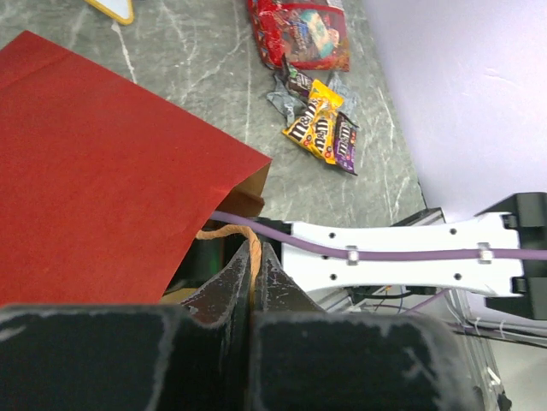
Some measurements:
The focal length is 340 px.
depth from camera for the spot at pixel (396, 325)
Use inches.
Its depth is about 1.3in.

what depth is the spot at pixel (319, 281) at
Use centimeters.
It's about 27.4cm away.

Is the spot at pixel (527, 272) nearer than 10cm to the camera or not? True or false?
false

